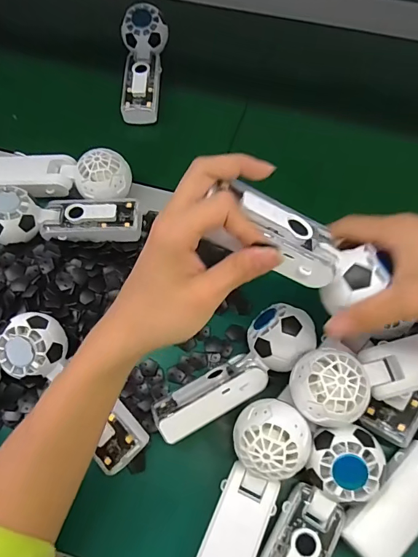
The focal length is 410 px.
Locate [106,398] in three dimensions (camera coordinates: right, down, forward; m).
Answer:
(-0.072, 0.085, 0.283)

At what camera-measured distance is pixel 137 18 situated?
55.6cm

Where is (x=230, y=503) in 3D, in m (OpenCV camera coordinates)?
(0.018, 0.191, 0.340)

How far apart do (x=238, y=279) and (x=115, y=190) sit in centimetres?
25.3

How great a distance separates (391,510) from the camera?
33.5cm

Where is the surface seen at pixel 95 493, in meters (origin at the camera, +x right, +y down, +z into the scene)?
(-0.100, 0.189, 0.350)

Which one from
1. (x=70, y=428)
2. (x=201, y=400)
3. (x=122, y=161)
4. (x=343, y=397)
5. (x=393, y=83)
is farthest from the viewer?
(x=393, y=83)

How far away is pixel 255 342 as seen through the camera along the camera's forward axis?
1.254 ft

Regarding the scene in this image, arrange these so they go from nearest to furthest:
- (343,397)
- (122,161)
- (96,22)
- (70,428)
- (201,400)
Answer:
(70,428), (343,397), (201,400), (122,161), (96,22)

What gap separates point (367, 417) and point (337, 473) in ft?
0.222

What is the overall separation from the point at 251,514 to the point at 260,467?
1.95 inches

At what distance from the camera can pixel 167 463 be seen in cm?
37.9

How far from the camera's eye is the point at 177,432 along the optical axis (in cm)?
35.3

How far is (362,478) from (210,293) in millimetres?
203

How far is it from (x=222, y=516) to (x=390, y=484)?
0.144 metres

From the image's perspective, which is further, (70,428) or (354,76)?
(354,76)

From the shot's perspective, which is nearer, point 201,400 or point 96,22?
point 201,400

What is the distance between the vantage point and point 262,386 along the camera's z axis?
0.370 metres

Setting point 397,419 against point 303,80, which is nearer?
point 397,419

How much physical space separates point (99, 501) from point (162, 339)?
7.37 inches

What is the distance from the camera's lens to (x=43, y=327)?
0.376 metres

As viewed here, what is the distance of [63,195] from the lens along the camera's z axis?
476 millimetres

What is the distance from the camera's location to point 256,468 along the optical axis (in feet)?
1.064
